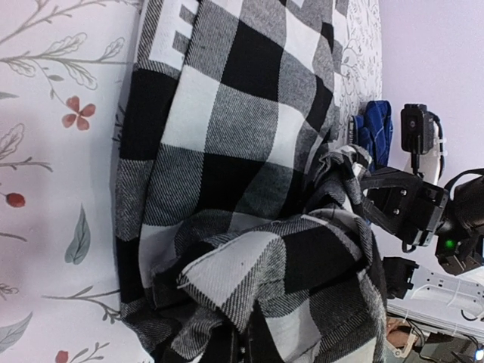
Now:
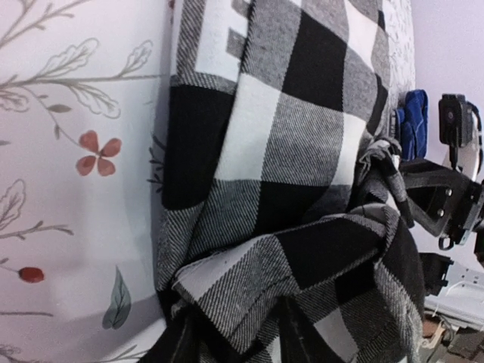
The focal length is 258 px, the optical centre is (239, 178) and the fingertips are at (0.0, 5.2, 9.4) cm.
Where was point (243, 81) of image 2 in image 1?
[185, 70]
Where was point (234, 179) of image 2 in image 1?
[179, 147]
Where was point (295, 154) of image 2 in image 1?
[234, 133]
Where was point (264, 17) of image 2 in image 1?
[205, 24]
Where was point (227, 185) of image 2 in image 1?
[172, 150]
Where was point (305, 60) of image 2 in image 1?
[242, 59]
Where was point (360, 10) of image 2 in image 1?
[303, 21]
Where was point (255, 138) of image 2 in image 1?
[197, 115]
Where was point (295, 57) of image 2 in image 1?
[232, 56]
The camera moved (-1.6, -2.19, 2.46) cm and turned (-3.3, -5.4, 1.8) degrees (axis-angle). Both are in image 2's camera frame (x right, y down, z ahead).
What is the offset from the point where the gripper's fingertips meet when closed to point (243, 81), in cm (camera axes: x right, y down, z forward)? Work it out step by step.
Match in image 1: (185, 70)
Lens distortion: too large to triangulate
Depth ≈ 7.7 cm
Right of the camera = (x - centre x) × depth / focal length = (243 - 239) × 7.7 / 258 = 0.1 cm
Down from the camera = (y - centre y) × depth / focal length = (81 - 178) × 7.7 / 258 = -2.9 cm
From the fingertips = (right, down, depth) - fingertips = (0.1, -2.9, 7.7) - (0.0, 5.2, 9.4) = (0.1, -8.1, -1.7) cm
Would closing now pinch that exact spot? no
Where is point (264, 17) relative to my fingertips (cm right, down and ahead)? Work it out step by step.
Match in image 1: (205, 24)
Lens distortion: too large to triangulate
Depth ≈ 7.5 cm
Right of the camera ≈ 0.8 cm
Down from the camera ≈ -5.4 cm
From the fingertips = (right, down, depth) - fingertips = (0.8, -5.4, 7.5) - (0.0, 5.2, 9.4) = (0.8, -10.6, -1.9) cm
Would closing now pinch that exact spot? no
